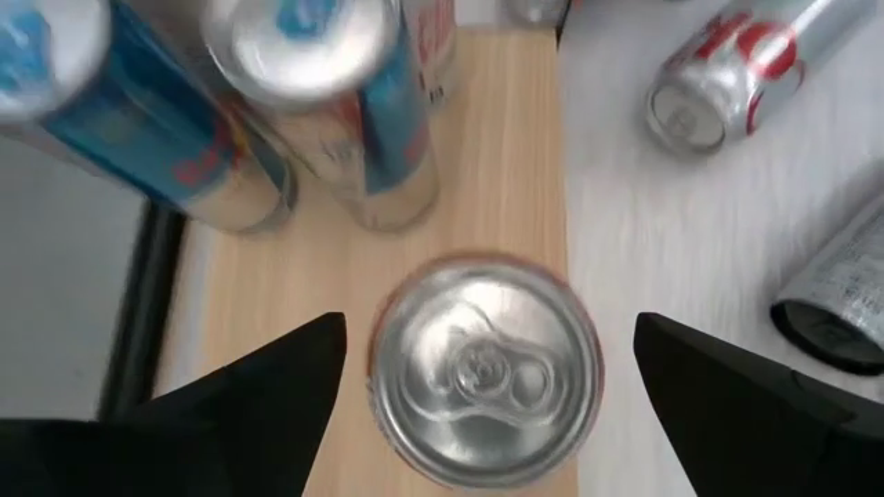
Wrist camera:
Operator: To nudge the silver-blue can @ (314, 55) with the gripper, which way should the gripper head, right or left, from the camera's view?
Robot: left
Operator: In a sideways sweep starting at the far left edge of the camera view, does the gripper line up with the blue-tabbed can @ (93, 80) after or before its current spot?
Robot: before
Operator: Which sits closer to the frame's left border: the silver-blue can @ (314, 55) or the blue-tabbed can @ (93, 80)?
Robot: the blue-tabbed can
